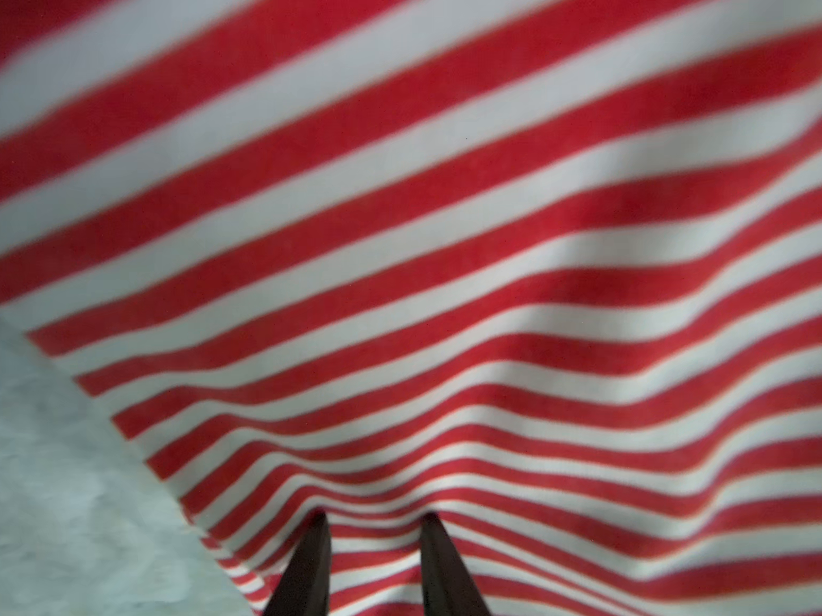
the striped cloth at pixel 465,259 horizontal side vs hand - right
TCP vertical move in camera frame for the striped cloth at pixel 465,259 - up
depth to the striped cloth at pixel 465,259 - 2 inches
